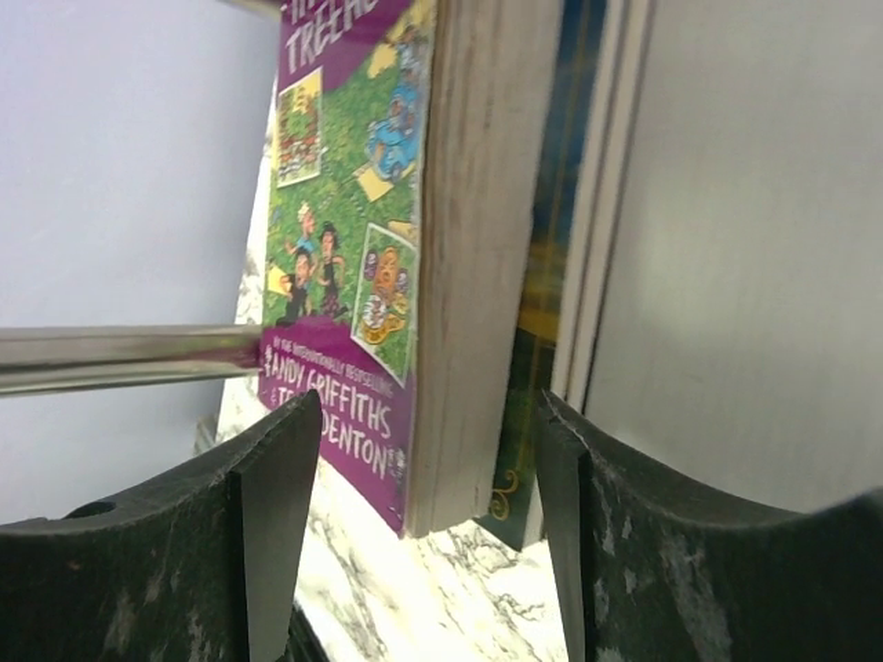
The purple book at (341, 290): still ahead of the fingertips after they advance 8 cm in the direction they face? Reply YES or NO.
NO
